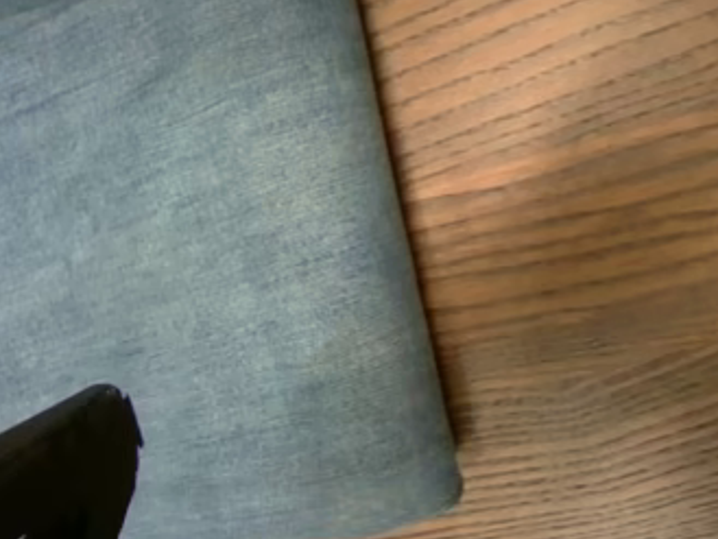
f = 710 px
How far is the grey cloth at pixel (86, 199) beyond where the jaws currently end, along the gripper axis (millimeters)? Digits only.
127
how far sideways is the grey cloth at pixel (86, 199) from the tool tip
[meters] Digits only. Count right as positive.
-0.121
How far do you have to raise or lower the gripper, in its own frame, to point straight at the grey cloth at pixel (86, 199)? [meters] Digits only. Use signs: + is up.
-0.032
